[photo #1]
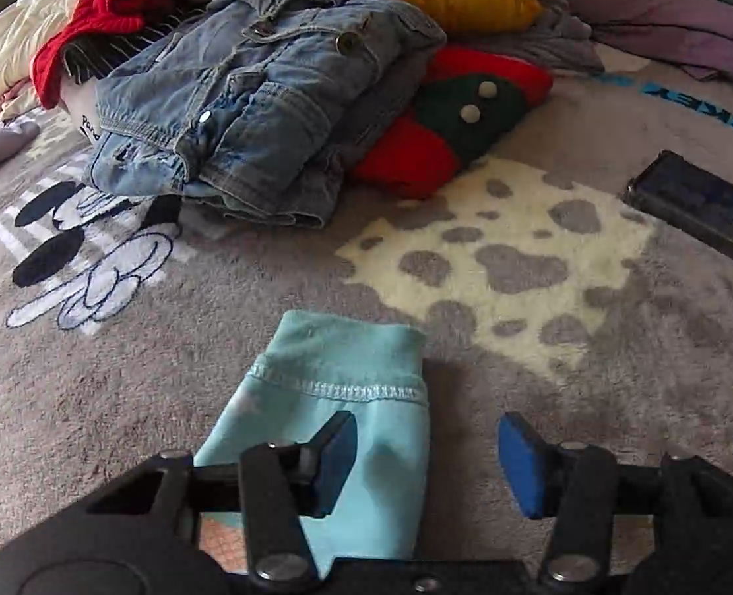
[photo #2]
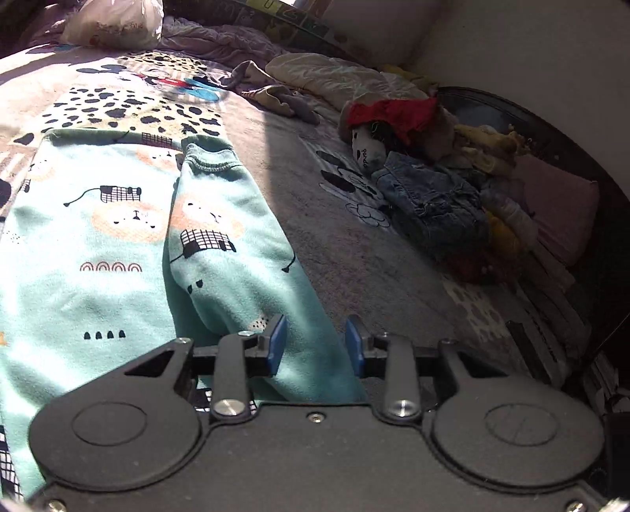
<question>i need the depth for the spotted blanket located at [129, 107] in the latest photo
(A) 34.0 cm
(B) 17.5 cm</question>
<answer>A</answer>
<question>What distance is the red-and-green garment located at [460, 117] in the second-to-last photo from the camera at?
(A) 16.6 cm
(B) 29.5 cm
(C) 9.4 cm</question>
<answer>B</answer>
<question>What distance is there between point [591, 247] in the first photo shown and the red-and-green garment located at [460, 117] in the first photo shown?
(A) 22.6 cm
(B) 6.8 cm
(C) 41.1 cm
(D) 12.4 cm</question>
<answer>D</answer>
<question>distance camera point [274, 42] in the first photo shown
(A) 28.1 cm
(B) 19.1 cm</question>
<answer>A</answer>
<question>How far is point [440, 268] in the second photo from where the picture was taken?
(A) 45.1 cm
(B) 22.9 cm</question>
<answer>A</answer>
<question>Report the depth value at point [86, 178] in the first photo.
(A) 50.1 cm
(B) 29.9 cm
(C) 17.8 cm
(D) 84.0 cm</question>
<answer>B</answer>
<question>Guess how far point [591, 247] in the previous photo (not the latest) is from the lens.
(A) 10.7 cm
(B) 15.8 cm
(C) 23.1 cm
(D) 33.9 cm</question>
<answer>C</answer>
